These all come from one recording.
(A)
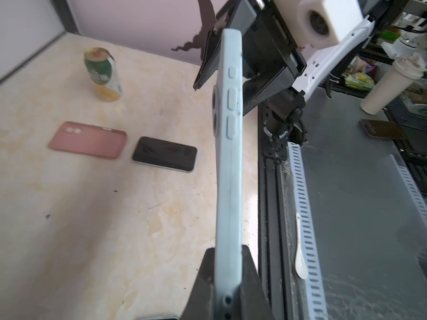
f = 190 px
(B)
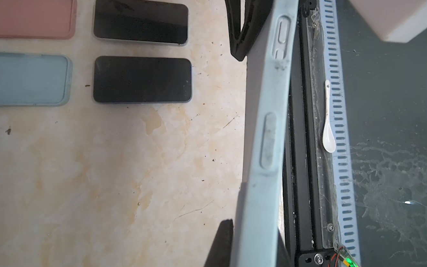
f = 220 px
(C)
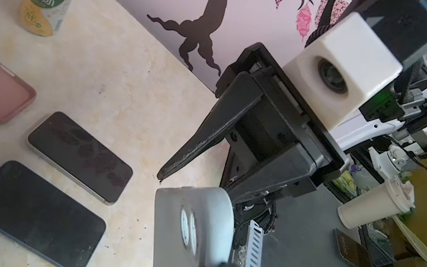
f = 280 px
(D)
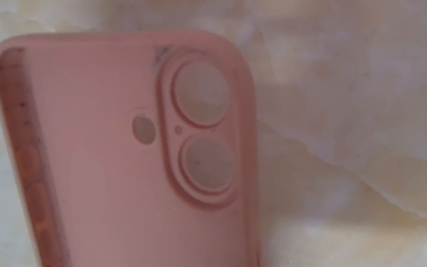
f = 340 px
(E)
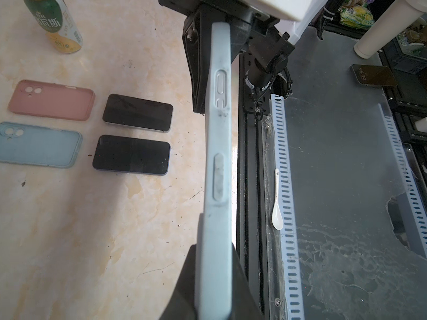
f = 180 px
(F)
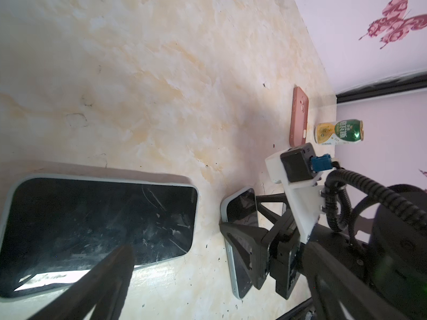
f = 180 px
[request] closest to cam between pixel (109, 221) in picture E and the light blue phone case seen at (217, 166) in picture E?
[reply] the light blue phone case seen at (217, 166) in picture E
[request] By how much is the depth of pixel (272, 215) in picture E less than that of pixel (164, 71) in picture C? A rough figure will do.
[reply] 28cm
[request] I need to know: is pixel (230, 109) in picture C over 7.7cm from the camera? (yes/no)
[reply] yes
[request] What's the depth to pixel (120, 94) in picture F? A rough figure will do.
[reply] 16cm
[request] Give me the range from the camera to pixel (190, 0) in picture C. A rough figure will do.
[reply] 73cm
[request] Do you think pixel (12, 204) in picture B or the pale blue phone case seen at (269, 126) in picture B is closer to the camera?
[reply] the pale blue phone case seen at (269, 126) in picture B
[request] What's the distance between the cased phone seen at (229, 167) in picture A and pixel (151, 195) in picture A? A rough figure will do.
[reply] 37cm
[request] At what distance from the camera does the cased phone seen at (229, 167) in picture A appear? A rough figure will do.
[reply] 8cm
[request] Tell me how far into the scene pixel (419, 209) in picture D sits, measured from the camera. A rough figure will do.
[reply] 11cm
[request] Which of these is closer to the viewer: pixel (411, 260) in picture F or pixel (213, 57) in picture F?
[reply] pixel (411, 260) in picture F
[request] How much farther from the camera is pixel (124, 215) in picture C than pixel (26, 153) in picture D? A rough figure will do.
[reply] 29cm
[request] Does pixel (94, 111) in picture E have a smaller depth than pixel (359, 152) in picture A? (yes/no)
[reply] yes
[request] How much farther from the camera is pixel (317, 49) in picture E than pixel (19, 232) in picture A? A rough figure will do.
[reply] 26cm
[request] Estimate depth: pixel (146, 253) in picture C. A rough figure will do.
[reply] 41cm
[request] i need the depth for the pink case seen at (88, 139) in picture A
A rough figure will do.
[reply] 47cm
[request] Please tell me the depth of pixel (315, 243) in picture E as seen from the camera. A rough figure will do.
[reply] 40cm
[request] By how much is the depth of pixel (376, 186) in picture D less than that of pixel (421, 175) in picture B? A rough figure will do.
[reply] 27cm
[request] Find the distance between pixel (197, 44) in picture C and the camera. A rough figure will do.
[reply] 78cm
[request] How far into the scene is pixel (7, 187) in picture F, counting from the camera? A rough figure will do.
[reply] 12cm
